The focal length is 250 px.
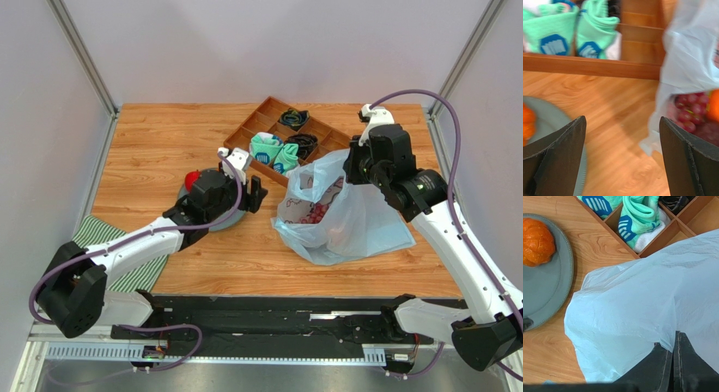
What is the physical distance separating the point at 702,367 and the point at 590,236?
17.03 inches

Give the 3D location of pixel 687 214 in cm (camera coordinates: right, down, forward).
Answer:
(10.6, -12.7, 39.7)

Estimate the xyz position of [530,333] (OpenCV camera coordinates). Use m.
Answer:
(-0.160, 0.074, 0.502)

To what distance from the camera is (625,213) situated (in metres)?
0.421

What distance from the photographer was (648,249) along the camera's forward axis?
15.83 inches

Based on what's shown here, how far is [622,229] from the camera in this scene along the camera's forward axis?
424 millimetres

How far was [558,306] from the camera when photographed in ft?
1.528

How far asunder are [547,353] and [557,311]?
7.8 centimetres

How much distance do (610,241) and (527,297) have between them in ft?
0.599

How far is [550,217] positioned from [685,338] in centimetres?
46.4

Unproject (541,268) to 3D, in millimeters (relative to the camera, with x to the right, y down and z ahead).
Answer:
(-140, -46, 504)

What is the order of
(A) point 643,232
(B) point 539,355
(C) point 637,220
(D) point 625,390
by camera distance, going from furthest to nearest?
(B) point 539,355, (A) point 643,232, (C) point 637,220, (D) point 625,390

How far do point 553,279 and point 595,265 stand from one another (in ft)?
0.265

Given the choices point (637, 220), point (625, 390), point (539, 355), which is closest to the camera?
point (625, 390)

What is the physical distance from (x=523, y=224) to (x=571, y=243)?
0.267ft

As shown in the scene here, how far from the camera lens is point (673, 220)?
38.5 cm

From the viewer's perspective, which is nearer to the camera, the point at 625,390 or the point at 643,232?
the point at 625,390

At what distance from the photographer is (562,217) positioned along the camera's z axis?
1.700 feet

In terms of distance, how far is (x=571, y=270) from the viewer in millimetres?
468

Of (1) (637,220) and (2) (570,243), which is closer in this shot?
(1) (637,220)

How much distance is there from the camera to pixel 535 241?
45.5cm

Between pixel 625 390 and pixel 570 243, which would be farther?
pixel 570 243

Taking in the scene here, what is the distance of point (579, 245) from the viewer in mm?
495
